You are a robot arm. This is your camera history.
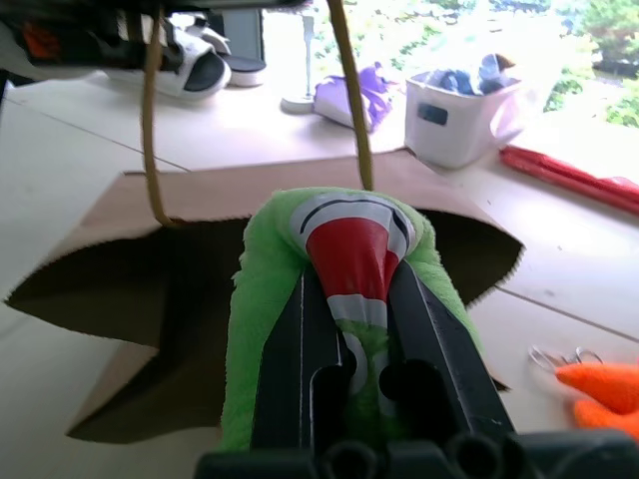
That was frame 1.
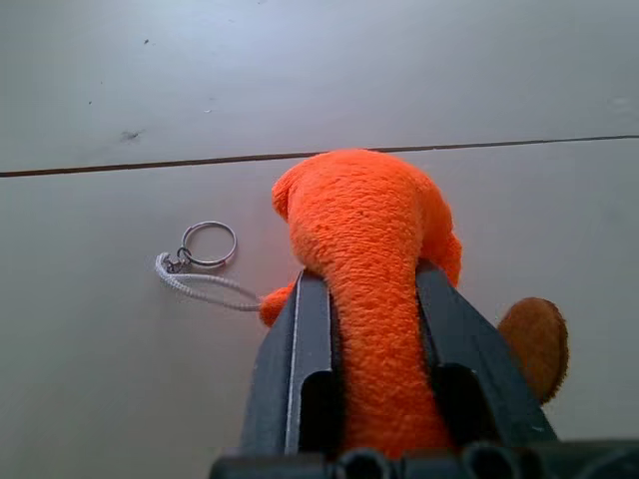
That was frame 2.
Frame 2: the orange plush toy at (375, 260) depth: 7.5 cm
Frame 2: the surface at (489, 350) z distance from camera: 6.3 cm
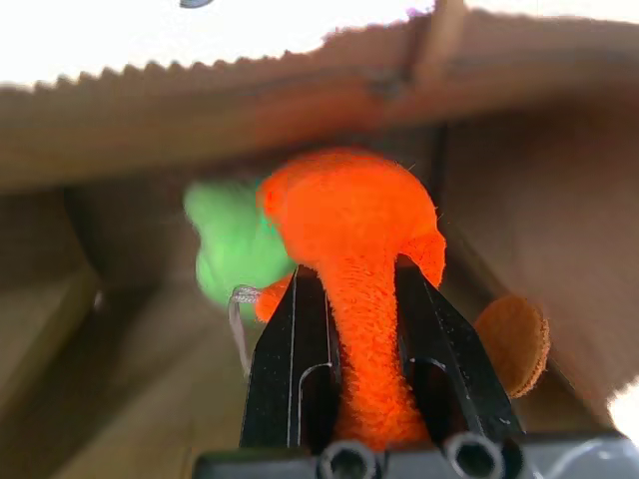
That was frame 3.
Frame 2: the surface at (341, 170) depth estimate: 9.3 cm
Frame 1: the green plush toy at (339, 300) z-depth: 6.8 cm
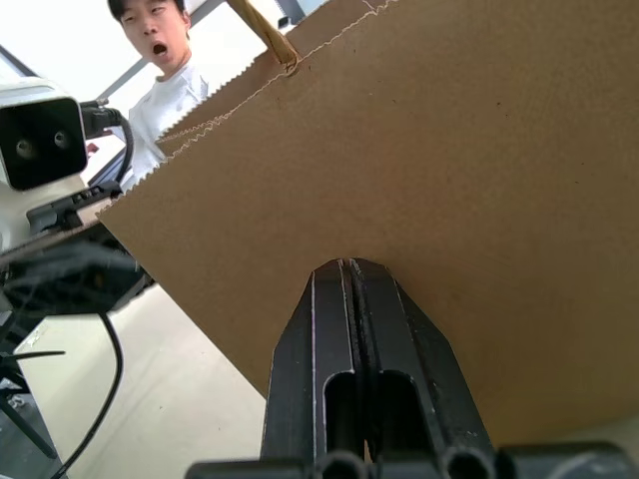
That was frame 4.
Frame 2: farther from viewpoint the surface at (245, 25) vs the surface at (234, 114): the surface at (245, 25)
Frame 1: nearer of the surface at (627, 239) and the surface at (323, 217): the surface at (323, 217)
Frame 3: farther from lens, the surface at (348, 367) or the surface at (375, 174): the surface at (375, 174)
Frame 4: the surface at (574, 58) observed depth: 7.3 cm
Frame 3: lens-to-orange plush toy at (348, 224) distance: 8.2 cm
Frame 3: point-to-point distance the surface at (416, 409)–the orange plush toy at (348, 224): 3.7 cm
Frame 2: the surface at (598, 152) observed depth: 17.4 cm
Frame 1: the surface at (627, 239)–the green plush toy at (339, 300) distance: 40.7 cm
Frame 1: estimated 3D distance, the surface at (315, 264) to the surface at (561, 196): 42.7 cm
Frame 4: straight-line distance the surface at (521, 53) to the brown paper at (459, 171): 2.5 cm
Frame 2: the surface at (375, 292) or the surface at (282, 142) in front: the surface at (375, 292)
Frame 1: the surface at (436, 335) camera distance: 6.3 cm
